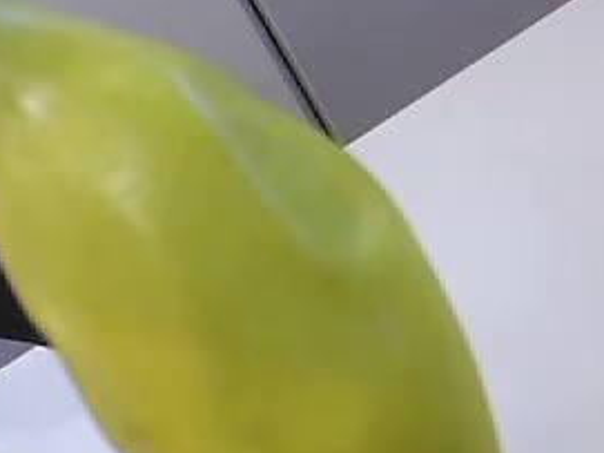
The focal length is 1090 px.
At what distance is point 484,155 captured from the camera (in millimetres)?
765

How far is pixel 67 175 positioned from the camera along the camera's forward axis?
90 millimetres

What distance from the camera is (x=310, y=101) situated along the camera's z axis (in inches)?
56.04

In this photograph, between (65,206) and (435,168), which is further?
(435,168)

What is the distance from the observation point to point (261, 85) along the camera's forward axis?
1383mm

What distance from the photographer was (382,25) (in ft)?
4.617

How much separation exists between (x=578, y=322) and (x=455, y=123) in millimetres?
260

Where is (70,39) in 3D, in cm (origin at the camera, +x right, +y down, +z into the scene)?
(-2.0, -1.6, 9.6)

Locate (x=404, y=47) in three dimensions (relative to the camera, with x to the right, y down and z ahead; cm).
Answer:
(13.3, -23.0, 142.9)

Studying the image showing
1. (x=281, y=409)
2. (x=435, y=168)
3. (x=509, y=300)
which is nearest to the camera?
(x=281, y=409)

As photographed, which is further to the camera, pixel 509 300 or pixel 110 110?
pixel 509 300

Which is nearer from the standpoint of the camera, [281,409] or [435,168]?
[281,409]

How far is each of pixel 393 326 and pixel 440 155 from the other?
2.335 feet

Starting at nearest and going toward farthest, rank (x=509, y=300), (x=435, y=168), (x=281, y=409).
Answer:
(x=281, y=409)
(x=509, y=300)
(x=435, y=168)

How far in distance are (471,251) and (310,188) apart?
60.2cm

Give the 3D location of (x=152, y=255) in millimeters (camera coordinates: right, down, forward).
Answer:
(-12, 2, 88)

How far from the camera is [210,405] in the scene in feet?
0.291

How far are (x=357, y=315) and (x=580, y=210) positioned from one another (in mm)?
600

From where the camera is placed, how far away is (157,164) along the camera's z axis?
89 mm

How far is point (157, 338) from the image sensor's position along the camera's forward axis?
89mm

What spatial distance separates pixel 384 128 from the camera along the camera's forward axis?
0.861m

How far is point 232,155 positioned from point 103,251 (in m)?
0.013
